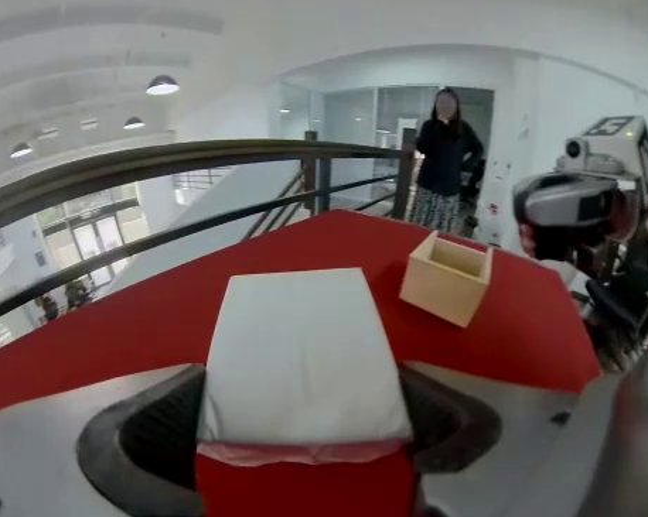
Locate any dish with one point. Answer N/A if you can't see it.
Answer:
N/A
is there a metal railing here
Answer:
Yes.
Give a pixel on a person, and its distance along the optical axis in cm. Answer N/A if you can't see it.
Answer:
(449, 156), 158.8 centimetres
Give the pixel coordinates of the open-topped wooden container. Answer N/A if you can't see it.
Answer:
(449, 280)
